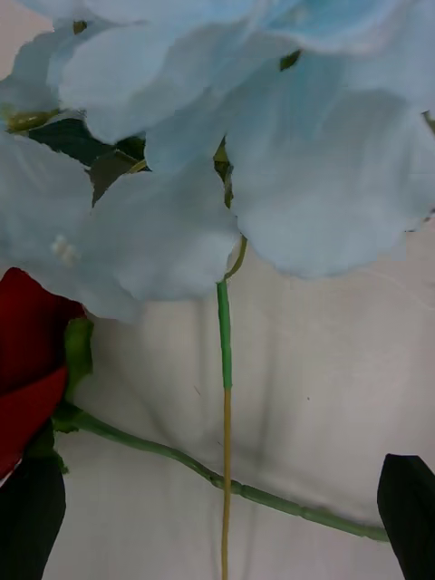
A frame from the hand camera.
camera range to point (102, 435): 6.6 inches
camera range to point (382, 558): 6.5 inches
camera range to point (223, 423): 6.5 inches
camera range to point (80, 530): 7.0 inches
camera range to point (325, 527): 6.6 inches
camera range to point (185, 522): 6.8 inches
